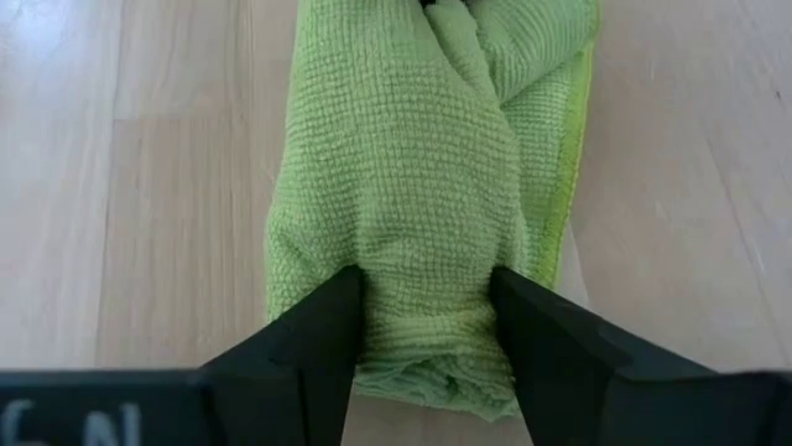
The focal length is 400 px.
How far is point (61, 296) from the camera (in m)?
0.127
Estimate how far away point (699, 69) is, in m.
0.147
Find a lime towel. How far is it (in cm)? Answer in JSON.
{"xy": [408, 212], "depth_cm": 9.7}
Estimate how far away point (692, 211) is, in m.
0.136
